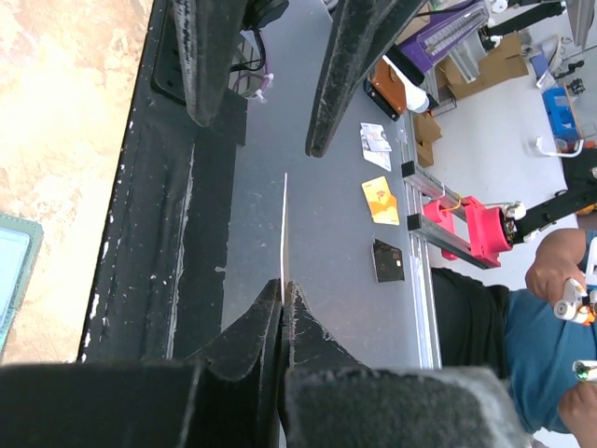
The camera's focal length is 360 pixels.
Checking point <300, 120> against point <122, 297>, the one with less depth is point <122, 297>.
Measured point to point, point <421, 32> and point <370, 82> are 232 millimeters apart.
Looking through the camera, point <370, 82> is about 662 millimeters away.
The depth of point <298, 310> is 107 millimeters.
